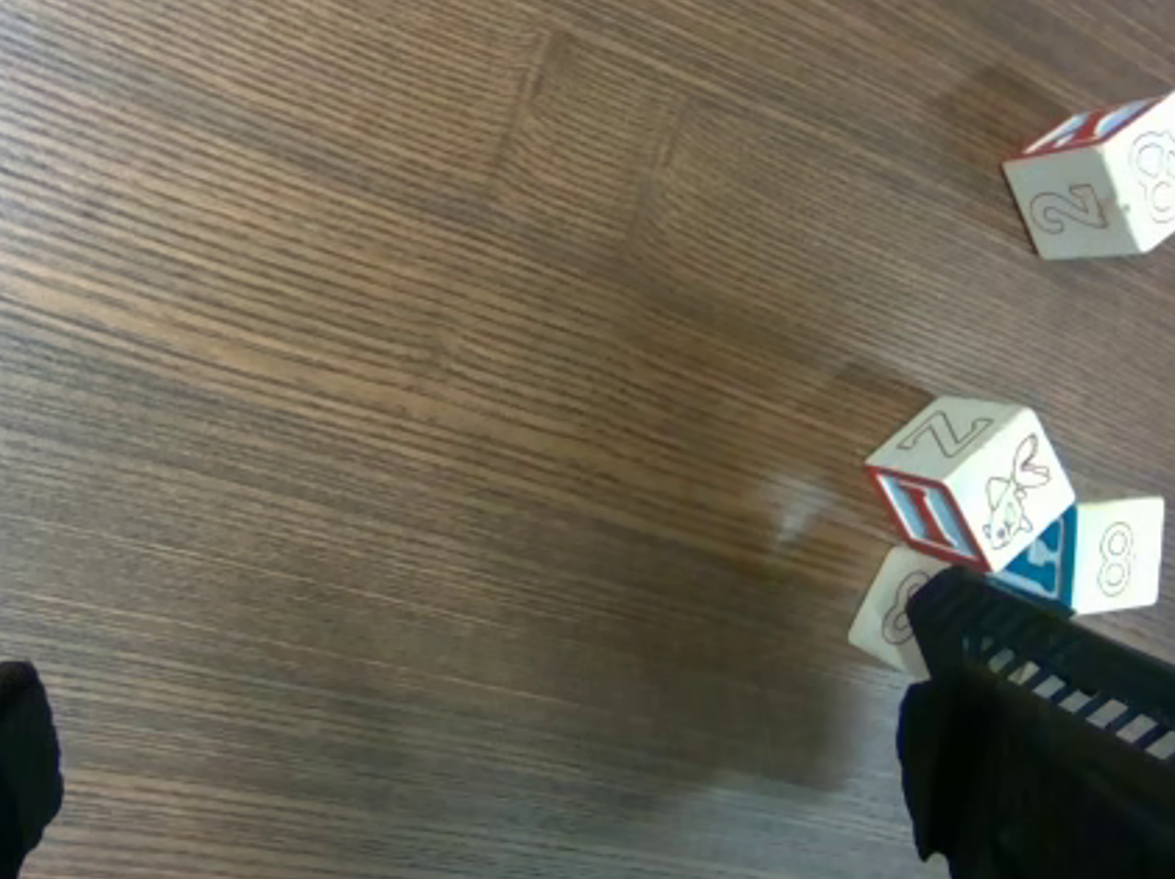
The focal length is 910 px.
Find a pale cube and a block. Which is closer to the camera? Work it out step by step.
Pale cube: pixel (886, 640), depth ≈ 24.1 cm
Block: pixel (1109, 179), depth ≈ 21.7 cm
Comparison: 21.7 < 24.1
Closer: block
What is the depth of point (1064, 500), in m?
0.22
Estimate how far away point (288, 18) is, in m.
0.19
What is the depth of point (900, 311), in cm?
23.7
